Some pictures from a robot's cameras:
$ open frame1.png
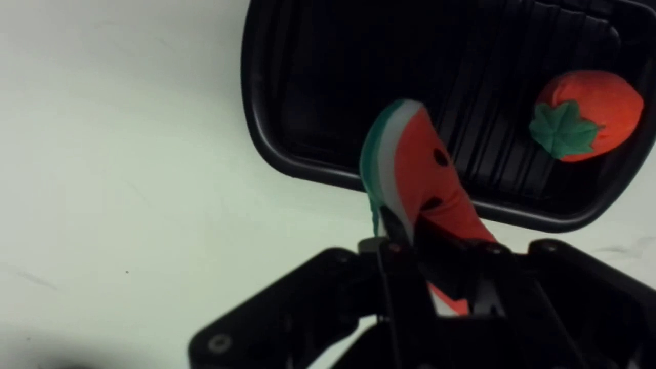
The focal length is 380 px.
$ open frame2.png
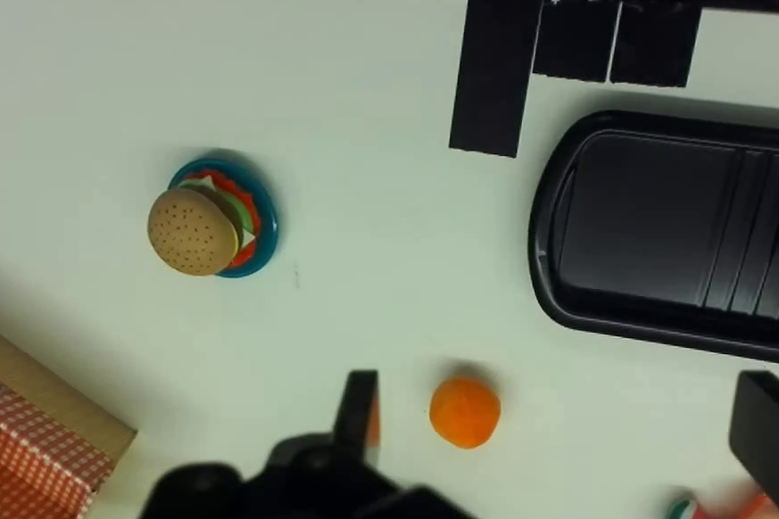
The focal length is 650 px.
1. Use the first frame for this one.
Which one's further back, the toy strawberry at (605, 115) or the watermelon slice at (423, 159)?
the toy strawberry
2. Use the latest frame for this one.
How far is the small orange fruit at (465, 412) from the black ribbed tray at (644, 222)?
about 7.6 in
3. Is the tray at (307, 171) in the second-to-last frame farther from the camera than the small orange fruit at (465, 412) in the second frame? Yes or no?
no
